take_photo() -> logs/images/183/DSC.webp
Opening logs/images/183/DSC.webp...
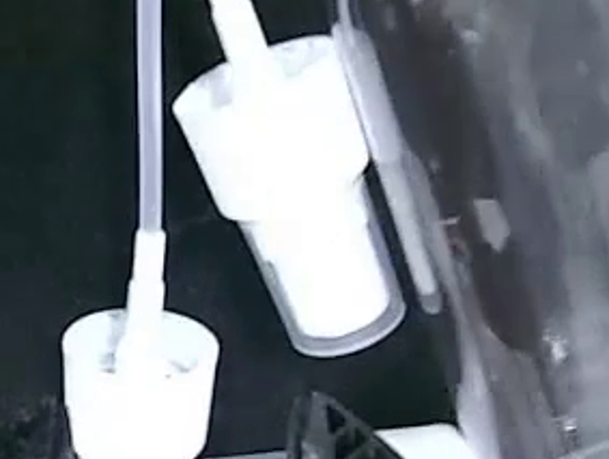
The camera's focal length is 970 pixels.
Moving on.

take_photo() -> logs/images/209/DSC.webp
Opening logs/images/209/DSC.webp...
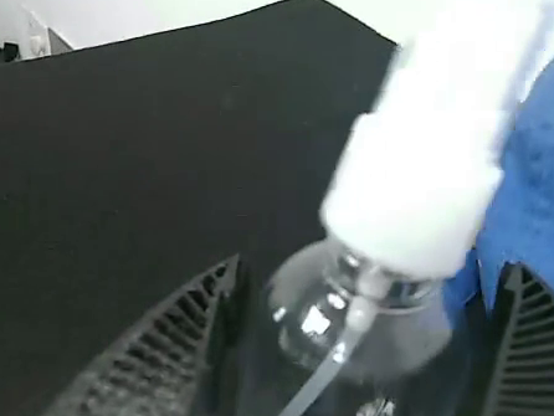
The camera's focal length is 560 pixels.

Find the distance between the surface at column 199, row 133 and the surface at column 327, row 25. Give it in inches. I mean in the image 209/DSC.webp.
6.1 inches

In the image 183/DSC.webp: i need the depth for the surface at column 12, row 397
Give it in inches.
6.2 inches

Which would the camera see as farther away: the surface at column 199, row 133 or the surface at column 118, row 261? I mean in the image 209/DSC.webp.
the surface at column 199, row 133

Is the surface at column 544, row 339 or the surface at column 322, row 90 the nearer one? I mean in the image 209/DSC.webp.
the surface at column 544, row 339

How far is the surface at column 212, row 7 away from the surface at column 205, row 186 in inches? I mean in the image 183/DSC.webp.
1.1 inches

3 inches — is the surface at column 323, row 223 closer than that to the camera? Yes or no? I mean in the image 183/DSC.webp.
no

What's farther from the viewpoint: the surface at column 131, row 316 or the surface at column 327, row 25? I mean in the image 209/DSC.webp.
the surface at column 327, row 25

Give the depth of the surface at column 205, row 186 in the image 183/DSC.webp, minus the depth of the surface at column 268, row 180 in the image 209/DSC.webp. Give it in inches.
-5.2 inches

